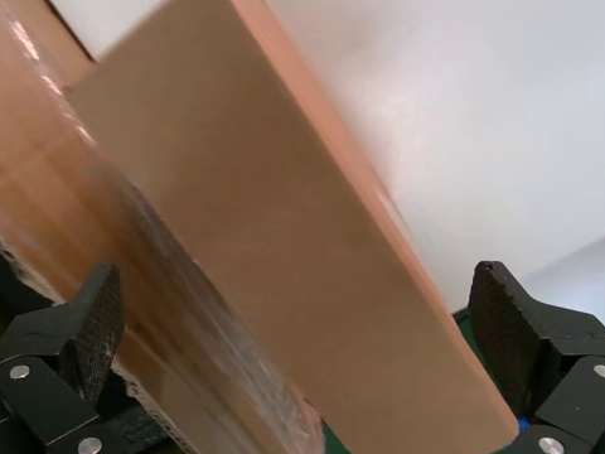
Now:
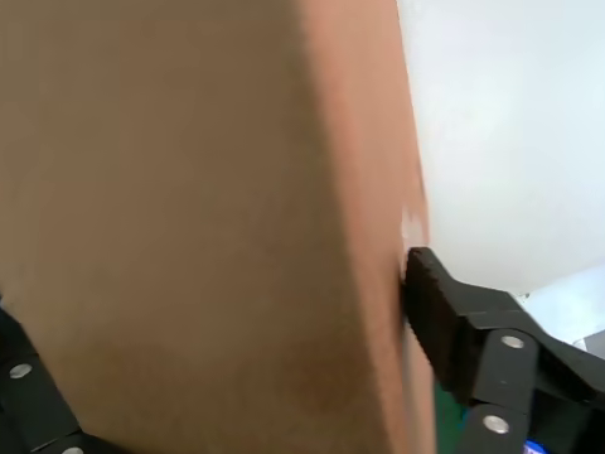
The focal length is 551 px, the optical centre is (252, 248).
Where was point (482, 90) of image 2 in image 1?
[410, 143]
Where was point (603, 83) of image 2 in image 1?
[506, 131]
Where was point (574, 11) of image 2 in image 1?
[470, 82]
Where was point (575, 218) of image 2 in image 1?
[509, 236]
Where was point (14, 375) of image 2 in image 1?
on the gripper
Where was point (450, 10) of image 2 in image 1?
[374, 90]
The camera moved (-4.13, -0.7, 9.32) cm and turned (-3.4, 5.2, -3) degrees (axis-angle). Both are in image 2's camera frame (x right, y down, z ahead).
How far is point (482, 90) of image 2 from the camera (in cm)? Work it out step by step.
Match in image 1: (410, 143)
Lens distortion: small
With the camera's turn undone = (410, 143) rotated by (3.4, -5.2, 3) degrees = (365, 118)
Disparity in x = 365 - 482 = -117 px
Pixels from centre = 365 - 252 = 113 px
Depth = (focal length × move right - pixels from centre × move ahead) / disparity = (551 × (-4.13) - 113 × 9.32) / (-117) = (-2275.63 - 1053.16) / (-117) = -3328.79 / (-117) = 28.5 cm
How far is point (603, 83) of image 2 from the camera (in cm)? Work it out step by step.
Match in image 1: (506, 131)
Lens distortion: small
With the camera's turn undone = (506, 131) rotated by (3.4, -5.2, 3) degrees = (457, 113)
Disparity in x = 457 - 603 = -146 px
Pixels from centre = 457 - 252 = 205 px
Depth = (focal length × move right - pixels from centre × move ahead) / disparity = (551 × (-4.13) - 205 × 9.32) / (-146) = (-2275.63 - 1910.6) / (-146) = -4186.23 / (-146) = 28.7 cm
